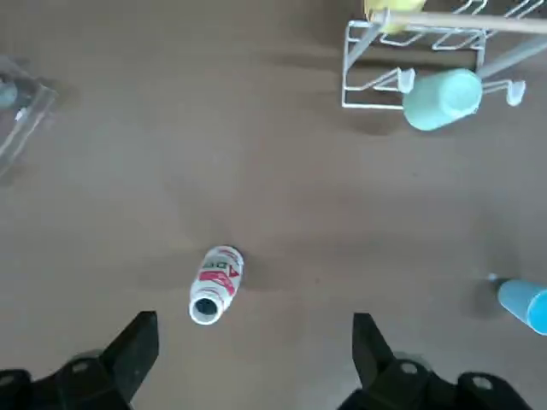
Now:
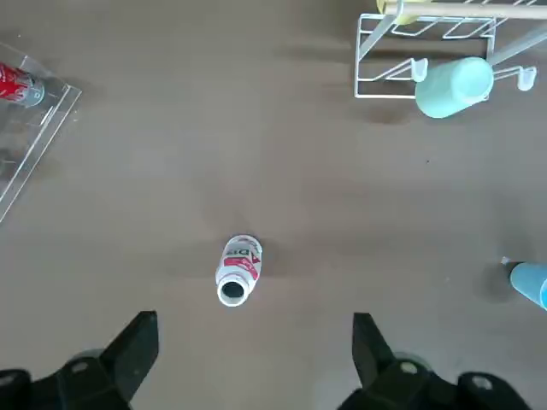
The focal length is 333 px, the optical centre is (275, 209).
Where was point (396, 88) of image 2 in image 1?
[384, 98]
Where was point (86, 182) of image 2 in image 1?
[60, 187]
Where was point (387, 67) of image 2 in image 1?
[375, 77]
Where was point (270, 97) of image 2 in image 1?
[254, 104]
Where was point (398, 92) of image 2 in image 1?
[386, 102]
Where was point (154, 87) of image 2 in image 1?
[133, 90]
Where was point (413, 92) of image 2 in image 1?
[401, 103]
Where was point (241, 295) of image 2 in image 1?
[214, 312]
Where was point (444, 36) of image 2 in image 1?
[433, 46]
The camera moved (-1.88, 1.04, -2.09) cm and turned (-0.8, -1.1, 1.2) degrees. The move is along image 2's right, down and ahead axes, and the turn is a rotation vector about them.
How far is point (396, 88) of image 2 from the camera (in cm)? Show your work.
In image 1: (384, 98)
Lens distortion: small
Without the rotation = (384, 98) rotated by (0.8, 1.1, -1.2) degrees = (389, 90)
Shift in x = 389 - 396 = -7 px, too small to triangulate
Depth ≈ 56.2 cm
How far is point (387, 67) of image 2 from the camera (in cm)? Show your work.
In image 1: (375, 77)
Lens distortion: small
Without the rotation = (375, 77) rotated by (0.8, 1.1, -1.2) degrees = (380, 69)
Shift in x = 380 - 387 = -7 px, too small to triangulate
Depth ≈ 55.9 cm
